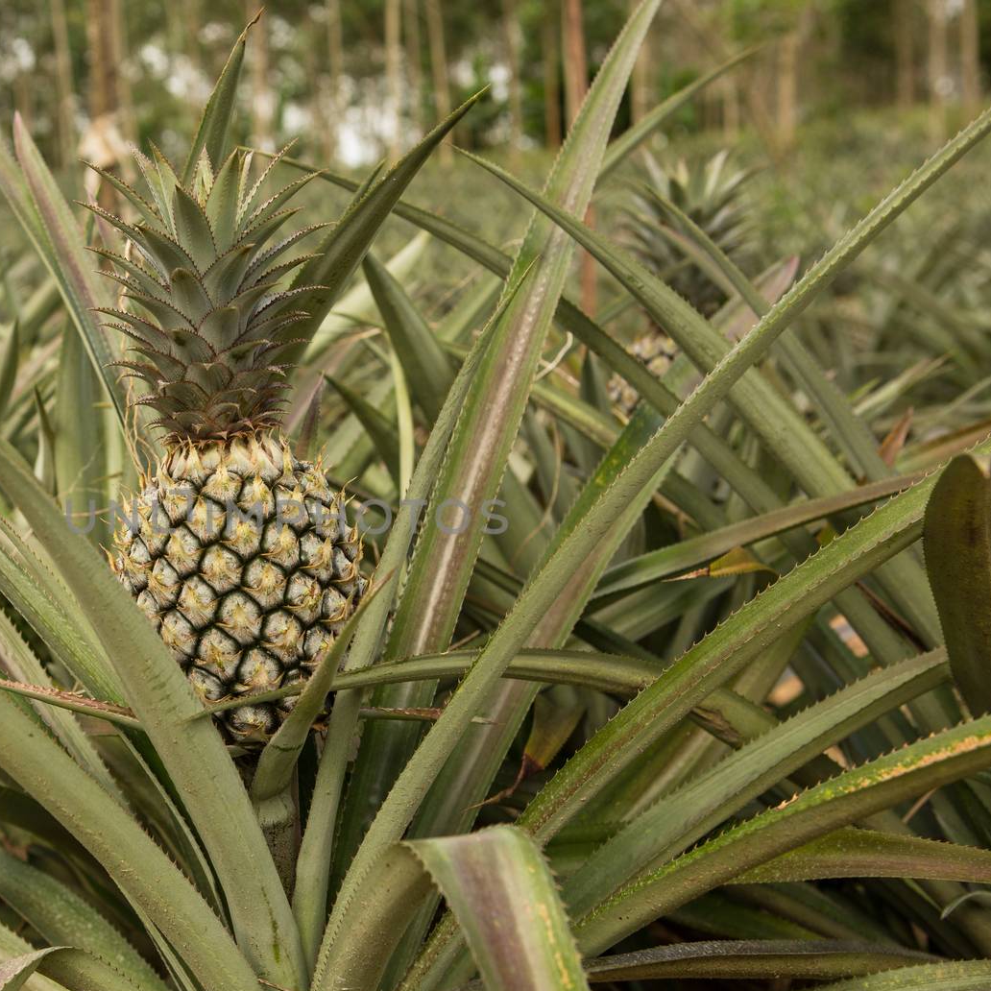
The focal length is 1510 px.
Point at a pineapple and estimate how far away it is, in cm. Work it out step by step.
Position in the image: (227, 446)
Edge pixels: (199, 164), (264, 740)
Size in pixels = sqrt((264 - 199)**2 + (740 - 164)**2) = 580 px
True size ~ 29.4 cm
Depth = focal length * true size / size in pixels = 1510 * 29.4 / 580 = 76.5 cm
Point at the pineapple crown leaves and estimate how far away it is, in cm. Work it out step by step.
Position in the image: (206, 291)
Edge pixels: (201, 156), (216, 438)
Size in pixels = sqrt((216 - 201)**2 + (438 - 156)**2) = 282 px
True size ~ 14.3 cm
Depth = focal length * true size / size in pixels = 1510 * 14.3 / 282 = 76.6 cm
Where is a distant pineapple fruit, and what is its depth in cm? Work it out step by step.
Position in the image: (667, 258)
Edge pixels: (631, 412), (711, 157)
Size in pixels = sqrt((711 - 631)**2 + (412 - 157)**2) = 267 px
True size ~ 25.9 cm
Depth = focal length * true size / size in pixels = 1510 * 25.9 / 267 = 146.5 cm
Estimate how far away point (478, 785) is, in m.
0.795
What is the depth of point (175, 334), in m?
0.749
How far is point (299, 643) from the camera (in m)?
0.773
